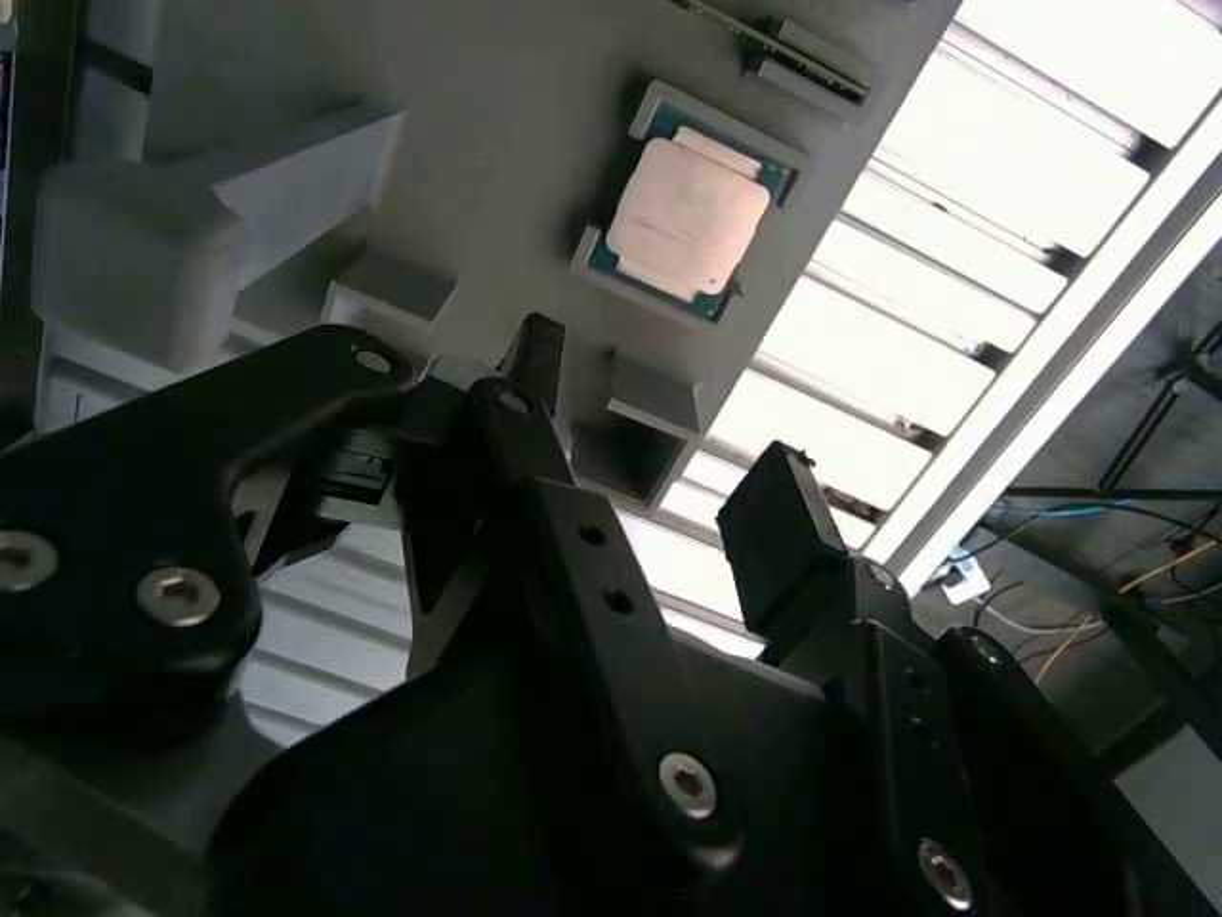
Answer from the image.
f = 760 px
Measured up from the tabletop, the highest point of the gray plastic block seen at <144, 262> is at 5.5 inches.
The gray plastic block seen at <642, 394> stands 1.7 inches high.
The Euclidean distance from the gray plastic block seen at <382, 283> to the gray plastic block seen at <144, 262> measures 4.7 inches.
